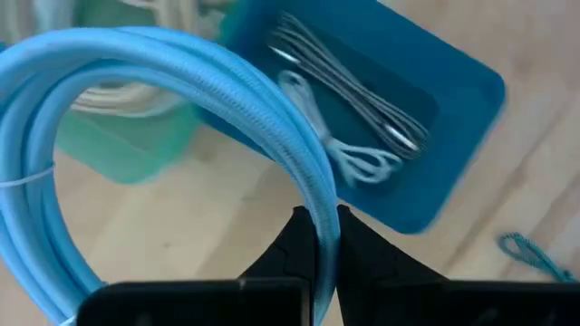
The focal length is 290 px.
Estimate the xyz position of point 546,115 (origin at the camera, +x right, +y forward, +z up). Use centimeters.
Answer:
(22.9, 26.1, 4.5)

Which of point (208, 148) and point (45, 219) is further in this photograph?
point (208, 148)

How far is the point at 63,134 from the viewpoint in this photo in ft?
0.874

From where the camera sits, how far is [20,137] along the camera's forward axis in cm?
9.4

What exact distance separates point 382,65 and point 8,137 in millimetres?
250

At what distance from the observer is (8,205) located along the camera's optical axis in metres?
0.096

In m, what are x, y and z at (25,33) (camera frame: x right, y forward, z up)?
(-0.217, 0.237, 0.108)

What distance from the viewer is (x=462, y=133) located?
232mm

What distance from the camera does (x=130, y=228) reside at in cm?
27.5

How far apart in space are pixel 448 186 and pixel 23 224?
9.20 inches

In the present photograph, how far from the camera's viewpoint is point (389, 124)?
257 mm

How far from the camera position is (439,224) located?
0.890 feet

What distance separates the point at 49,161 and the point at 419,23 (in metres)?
0.278

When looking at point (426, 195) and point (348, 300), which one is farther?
point (426, 195)

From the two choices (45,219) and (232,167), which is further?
(232,167)

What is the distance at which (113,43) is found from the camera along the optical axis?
7.1cm

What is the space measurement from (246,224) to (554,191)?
28.5 centimetres
